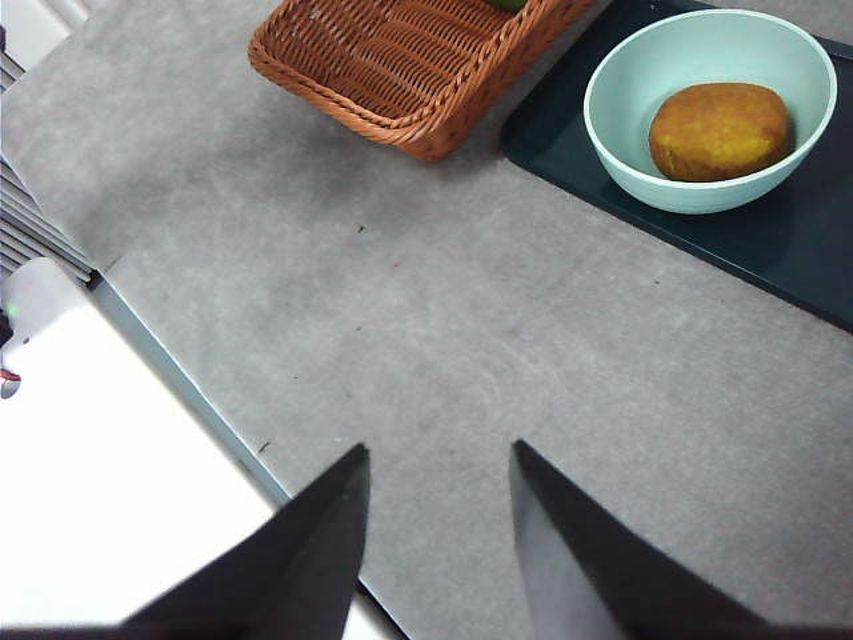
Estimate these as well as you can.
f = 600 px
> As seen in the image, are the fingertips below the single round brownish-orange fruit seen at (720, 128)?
yes
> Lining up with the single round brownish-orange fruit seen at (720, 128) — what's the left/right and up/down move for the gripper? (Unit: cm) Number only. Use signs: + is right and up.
(+14.4, +5.1)
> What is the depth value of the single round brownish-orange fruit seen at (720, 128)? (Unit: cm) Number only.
30.9
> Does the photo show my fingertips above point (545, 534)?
yes
